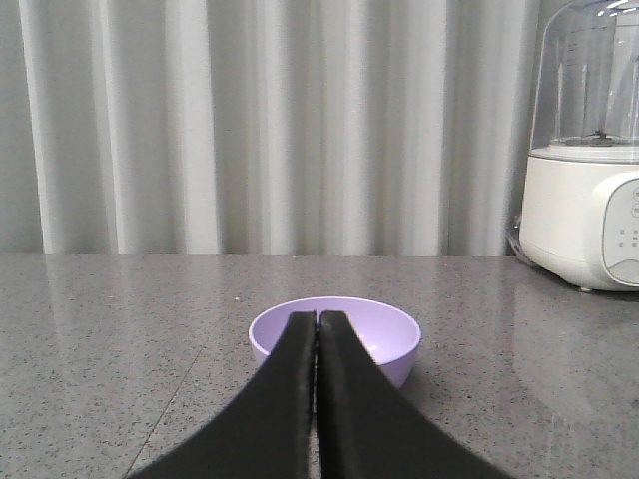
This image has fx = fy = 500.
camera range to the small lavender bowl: 42.3 centimeters
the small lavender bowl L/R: right
